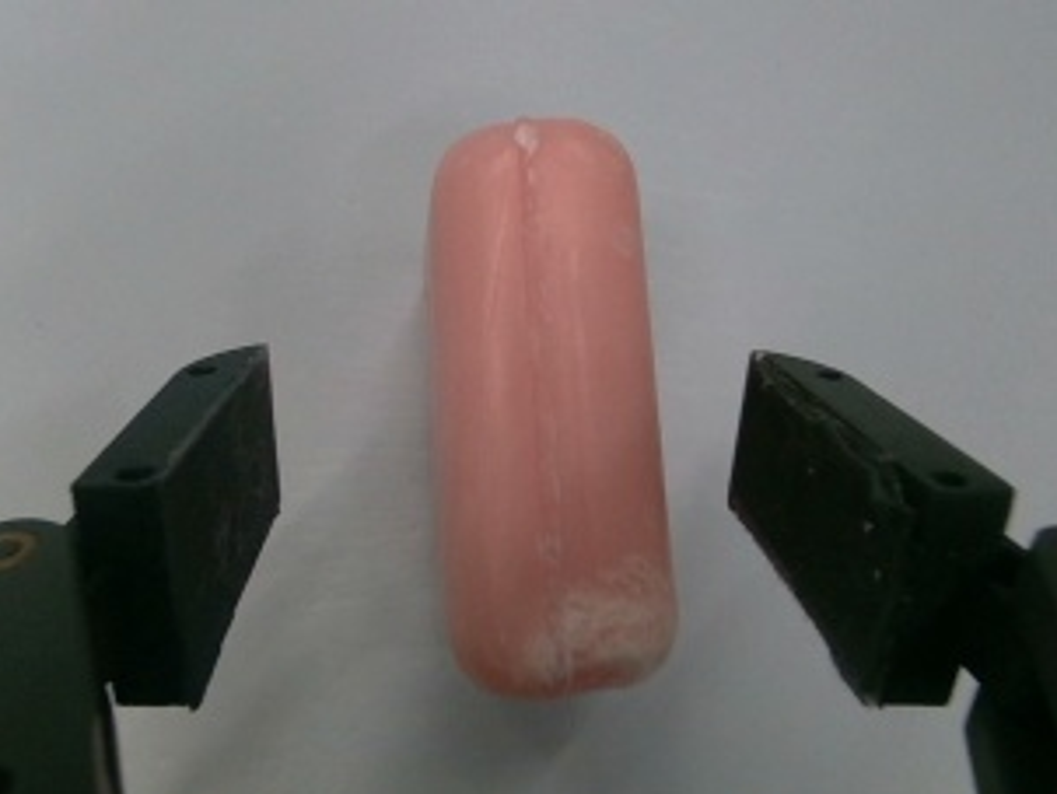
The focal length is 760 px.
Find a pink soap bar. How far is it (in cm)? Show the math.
Location: (554, 519)
Endpoints: (517, 124), (568, 692)
Size in the image = √((568 - 517)² + (692 - 124)²) = 570 px
Actual size ≈ 7.5 cm
Distance from the camera = focal length · actual size / size in the image = 760 · 7.5 / 570 = 10.0 cm
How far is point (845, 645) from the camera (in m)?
0.085
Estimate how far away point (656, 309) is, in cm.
15.7
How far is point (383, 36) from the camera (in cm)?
16.4
